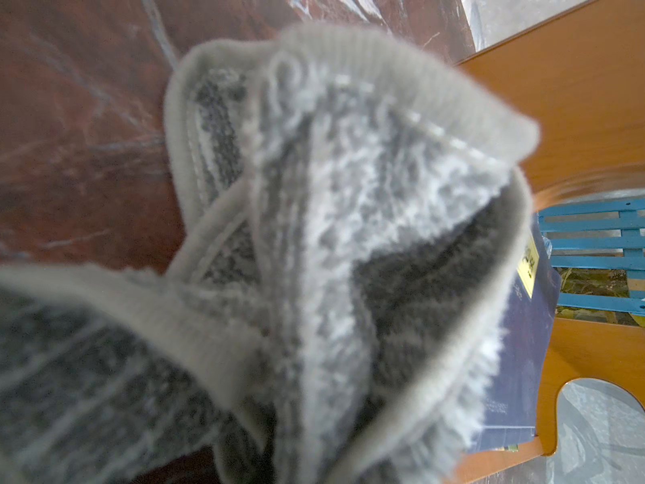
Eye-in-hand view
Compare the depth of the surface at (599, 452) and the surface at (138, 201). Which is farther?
The surface at (599, 452).

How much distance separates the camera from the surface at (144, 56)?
6.9 cm.

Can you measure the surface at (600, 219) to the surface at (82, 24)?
72.2 cm.

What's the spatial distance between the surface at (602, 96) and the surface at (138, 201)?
15.5 cm.

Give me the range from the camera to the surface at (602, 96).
9.8 cm.

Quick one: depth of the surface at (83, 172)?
6.0 cm.

